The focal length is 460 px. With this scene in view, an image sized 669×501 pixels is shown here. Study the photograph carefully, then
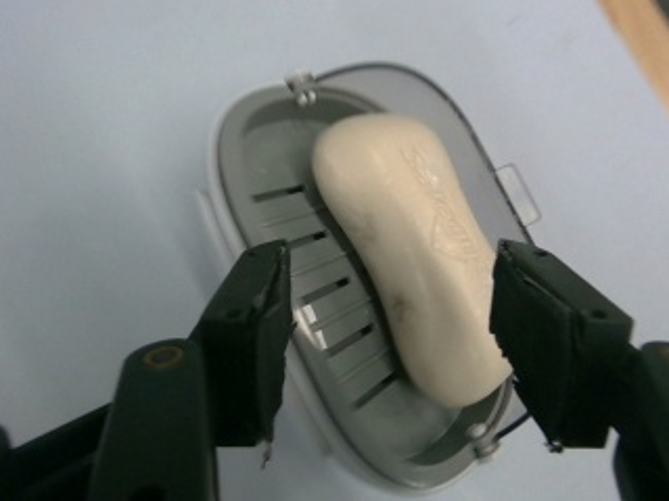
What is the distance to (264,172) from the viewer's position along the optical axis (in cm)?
14.6

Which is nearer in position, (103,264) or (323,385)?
(323,385)

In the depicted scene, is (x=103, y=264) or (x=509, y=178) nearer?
(x=103, y=264)

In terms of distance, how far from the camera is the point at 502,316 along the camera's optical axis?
92 mm

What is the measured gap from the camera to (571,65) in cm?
21.5

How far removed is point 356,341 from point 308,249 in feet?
0.106

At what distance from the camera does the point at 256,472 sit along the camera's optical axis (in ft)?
0.530

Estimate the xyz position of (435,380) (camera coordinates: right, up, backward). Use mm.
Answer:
(31, -40, -138)

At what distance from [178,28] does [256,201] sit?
0.094 metres

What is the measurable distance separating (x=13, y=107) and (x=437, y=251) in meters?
0.160

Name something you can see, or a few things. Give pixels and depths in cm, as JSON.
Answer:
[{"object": "grey soap dish", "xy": [258, 157], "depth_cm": 14.7}]

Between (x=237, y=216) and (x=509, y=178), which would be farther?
(x=509, y=178)

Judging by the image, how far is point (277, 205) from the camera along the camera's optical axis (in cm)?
14.4

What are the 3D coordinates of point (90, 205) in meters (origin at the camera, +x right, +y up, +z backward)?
(-0.088, 0.016, -0.168)

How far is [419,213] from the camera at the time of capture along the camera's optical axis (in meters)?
0.142

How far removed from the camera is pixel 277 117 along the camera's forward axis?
0.153m

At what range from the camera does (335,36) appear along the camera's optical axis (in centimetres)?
19.6

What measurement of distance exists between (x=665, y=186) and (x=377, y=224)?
0.164 metres
